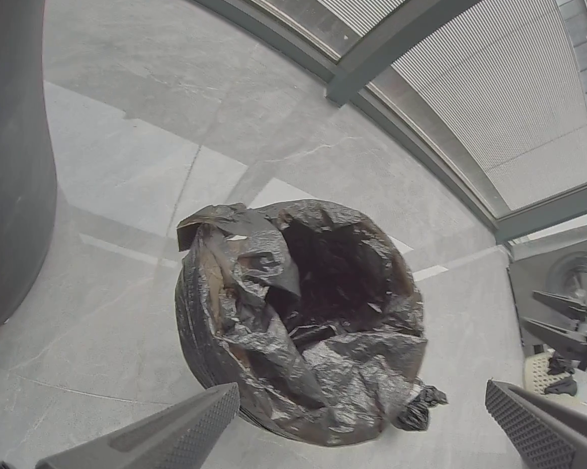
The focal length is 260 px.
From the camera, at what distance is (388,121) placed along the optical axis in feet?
3.035

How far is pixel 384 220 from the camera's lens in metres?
0.739

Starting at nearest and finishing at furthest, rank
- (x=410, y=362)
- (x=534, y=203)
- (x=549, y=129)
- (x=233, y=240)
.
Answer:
(x=233, y=240) < (x=410, y=362) < (x=549, y=129) < (x=534, y=203)

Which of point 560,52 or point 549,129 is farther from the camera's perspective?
point 549,129

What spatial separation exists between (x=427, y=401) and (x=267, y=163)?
2.061 feet

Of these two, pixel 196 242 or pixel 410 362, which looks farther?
pixel 410 362

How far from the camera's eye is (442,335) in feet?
2.297

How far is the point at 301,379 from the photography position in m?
0.173

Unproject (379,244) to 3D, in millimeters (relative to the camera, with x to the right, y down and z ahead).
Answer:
(98, 11, 289)

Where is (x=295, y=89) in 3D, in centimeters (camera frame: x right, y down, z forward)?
(-1.1, -42.6, 72.8)

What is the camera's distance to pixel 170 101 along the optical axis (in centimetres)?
49.2

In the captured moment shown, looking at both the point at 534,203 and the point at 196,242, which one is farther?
the point at 534,203

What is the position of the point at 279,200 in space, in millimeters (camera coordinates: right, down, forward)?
(-29, -72, 555)

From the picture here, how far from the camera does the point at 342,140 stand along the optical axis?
76.3cm

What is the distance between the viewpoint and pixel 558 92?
60.8 cm

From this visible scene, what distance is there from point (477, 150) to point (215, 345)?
133.6 centimetres

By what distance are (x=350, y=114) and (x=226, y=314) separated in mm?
864

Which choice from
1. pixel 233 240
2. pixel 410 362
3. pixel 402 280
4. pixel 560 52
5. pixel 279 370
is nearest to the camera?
pixel 279 370

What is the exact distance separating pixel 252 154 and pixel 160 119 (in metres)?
0.197

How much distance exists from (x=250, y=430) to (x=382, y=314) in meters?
0.284

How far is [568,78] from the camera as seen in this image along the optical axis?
21.23 inches

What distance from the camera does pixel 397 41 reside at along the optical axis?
0.597 m

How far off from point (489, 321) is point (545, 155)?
90.7 centimetres
